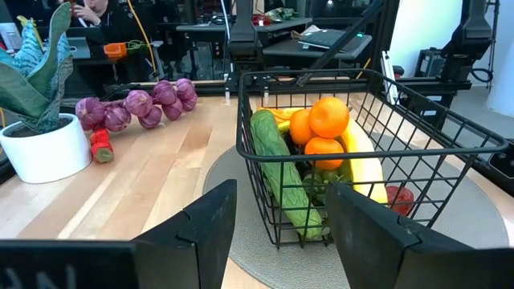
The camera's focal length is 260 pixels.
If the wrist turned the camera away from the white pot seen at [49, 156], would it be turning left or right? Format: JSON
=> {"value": "right"}
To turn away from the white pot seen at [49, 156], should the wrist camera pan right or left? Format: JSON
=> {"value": "right"}
